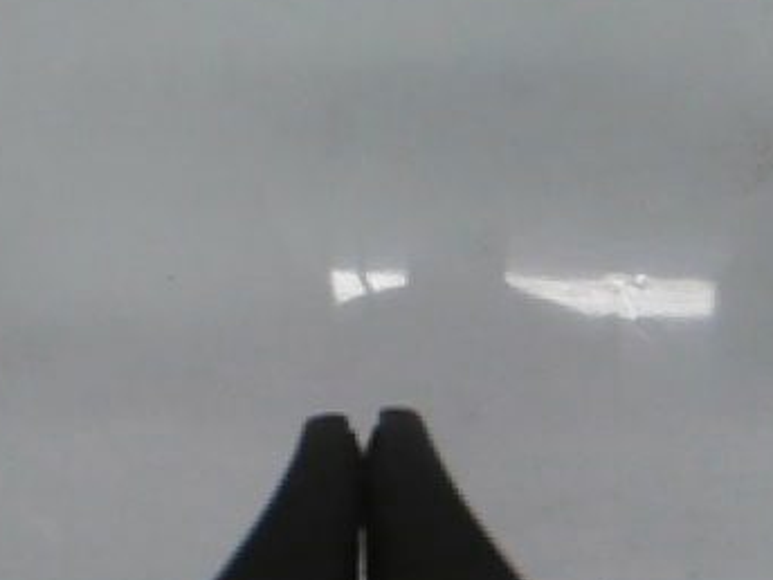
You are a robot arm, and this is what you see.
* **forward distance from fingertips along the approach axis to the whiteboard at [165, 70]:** 204mm.
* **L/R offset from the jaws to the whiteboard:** 55mm left.
